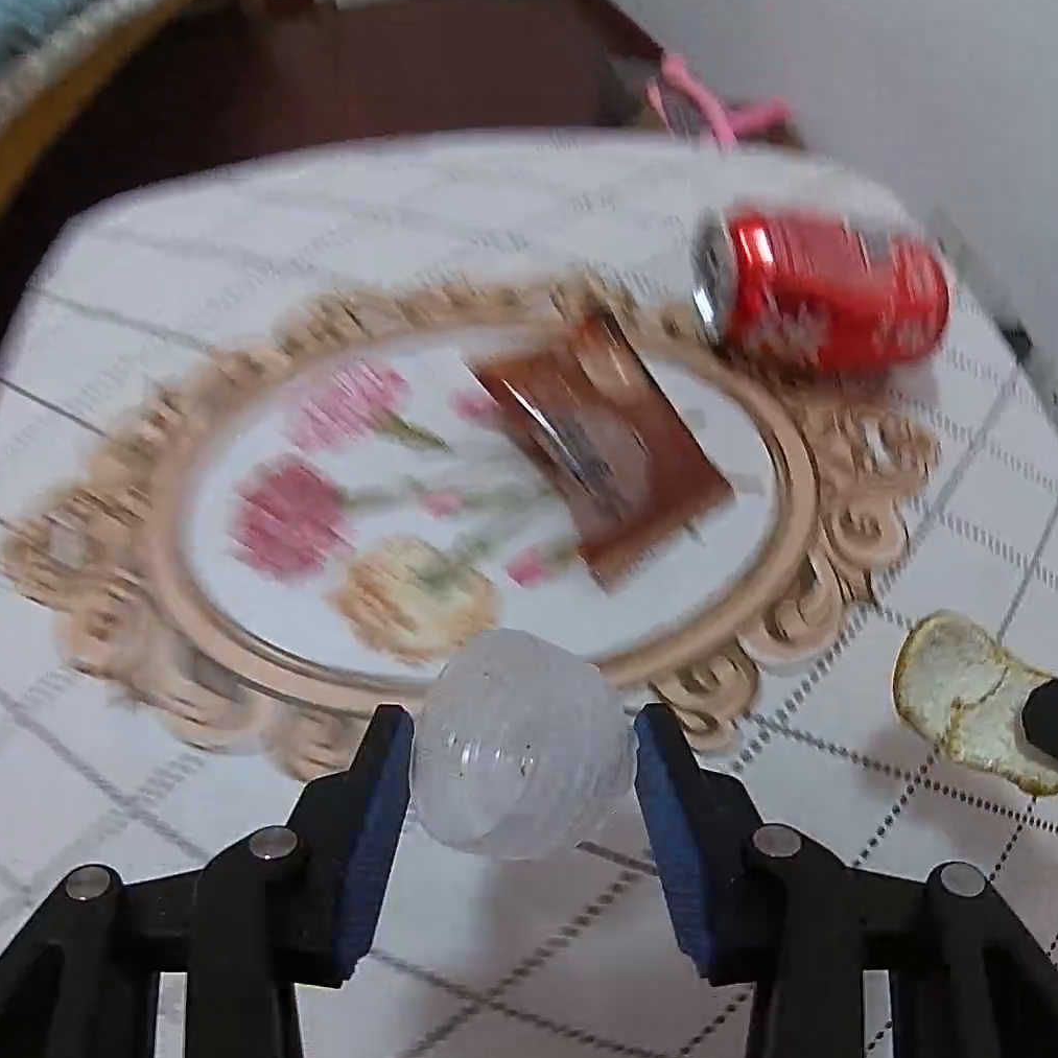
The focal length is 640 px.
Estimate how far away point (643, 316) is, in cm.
26.2
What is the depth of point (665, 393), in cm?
24.4
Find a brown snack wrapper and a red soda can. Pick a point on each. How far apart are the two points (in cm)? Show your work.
Brown snack wrapper: pixel (582, 402), depth ~ 20.7 cm
Red soda can: pixel (797, 289), depth ~ 21.1 cm
Offset in the image plane ~ 9.7 cm
Depth offset = 21.1 - 20.7 = 0.4 cm
Straight-line distance = sqrt(offset in the image plane**2 + depth offset**2) = sqrt(9.7**2 + 0.4**2) = 9.7 cm
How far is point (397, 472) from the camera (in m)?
0.221
